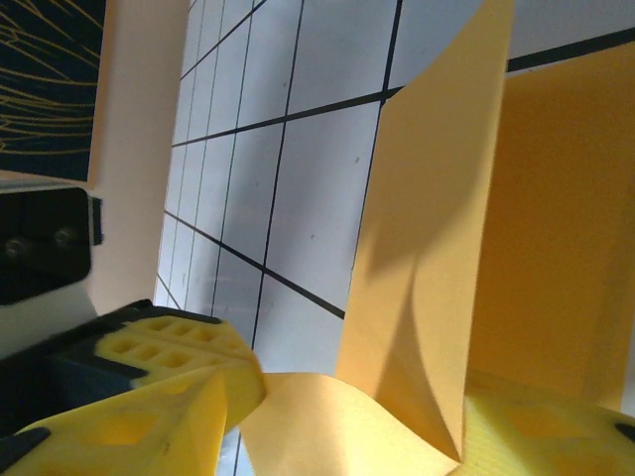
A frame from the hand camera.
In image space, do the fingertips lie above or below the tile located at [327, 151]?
Below
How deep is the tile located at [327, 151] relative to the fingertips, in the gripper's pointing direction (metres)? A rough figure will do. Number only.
0.14
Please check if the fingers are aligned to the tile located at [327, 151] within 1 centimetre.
No
